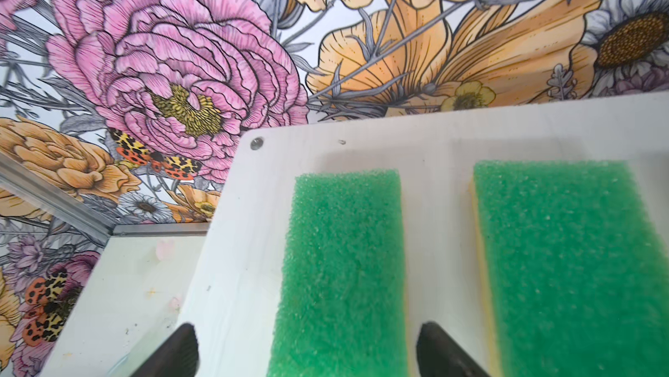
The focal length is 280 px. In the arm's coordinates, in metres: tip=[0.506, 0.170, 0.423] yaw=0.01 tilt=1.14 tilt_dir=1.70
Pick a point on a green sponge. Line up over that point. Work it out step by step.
Green sponge: at (338, 350)
Spot straight below the gripper: (331, 357)
Gap right in the picture ≈ 0.004 m
Gap up in the picture ≈ 0.003 m
Picture right, in the arm's axes = (cos(yaw), sin(yaw)) = (cos(0.01), sin(0.01)) = (1.000, 0.010)
Picture up, in the arm's axes = (-sin(yaw), cos(yaw)) = (-0.010, 1.000)
Move = gap right × picture right + gap up × picture up = 0.004 × (1.000, 0.010) + 0.003 × (-0.010, 1.000) = (0.004, 0.003) m
New position = tip + move = (0.506, 0.170) + (0.004, 0.003) = (0.510, 0.173) m
Distance to move = √(0.004² + 0.003²) = 0.005 m
Lined up to begin with (within 0.02 m)? 0.005 < 0.02, so yes
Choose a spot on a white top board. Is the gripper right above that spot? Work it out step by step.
White top board: at (577, 127)
Spot straight below the gripper: (331, 357)
Gap right in the picture ≈ 0.166 m
Gap up in the picture ≈ 0.115 m
Picture right, in the arm's axes = (cos(yaw), sin(yaw)) = (cos(0.01), sin(0.01)) = (1.000, 0.010)
Picture up, in the arm's axes = (-sin(yaw), cos(yaw)) = (-0.010, 1.000)
Move = gap right × picture right + gap up × picture up = 0.166 × (1.000, 0.010) + 0.115 × (-0.010, 1.000) = (0.165, 0.117) m
New position = tip + move = (0.506, 0.170) + (0.165, 0.117) = (0.671, 0.287) m
Distance to move = √(0.165² + 0.117²) = 0.202 m
Lined up (within 0.02 m)? 0.202 ≥ 0.02, so no
